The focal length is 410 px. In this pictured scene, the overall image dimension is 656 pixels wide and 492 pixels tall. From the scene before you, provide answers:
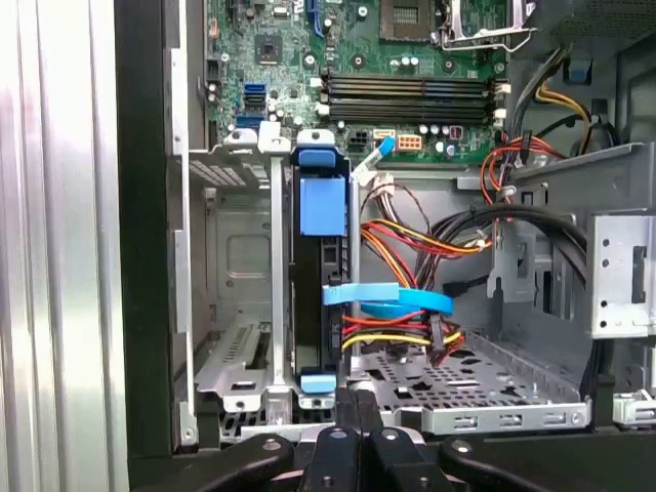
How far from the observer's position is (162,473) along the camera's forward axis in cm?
17.2

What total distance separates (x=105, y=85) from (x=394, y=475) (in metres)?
0.364

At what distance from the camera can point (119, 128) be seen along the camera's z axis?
0.166 meters

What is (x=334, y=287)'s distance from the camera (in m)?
0.185

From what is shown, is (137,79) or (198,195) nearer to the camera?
(137,79)

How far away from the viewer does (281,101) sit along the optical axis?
12.78 inches

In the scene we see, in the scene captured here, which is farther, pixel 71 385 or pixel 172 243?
pixel 71 385

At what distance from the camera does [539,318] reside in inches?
11.76

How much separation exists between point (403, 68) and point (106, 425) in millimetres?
393

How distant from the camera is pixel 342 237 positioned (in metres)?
0.195

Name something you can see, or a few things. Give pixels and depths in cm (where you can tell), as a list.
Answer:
- flat blue data cable (391, 299)
- disk (317, 282): 19.6 cm

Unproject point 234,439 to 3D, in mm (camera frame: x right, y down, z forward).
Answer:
(-42, 85, 182)

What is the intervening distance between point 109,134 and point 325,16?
0.202m

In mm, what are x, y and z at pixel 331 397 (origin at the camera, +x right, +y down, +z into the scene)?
(2, 69, 192)

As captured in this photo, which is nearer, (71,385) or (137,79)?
(137,79)

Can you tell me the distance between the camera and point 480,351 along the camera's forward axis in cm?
31.9

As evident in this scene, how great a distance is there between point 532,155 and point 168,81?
26.7cm

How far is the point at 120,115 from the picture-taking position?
165 millimetres
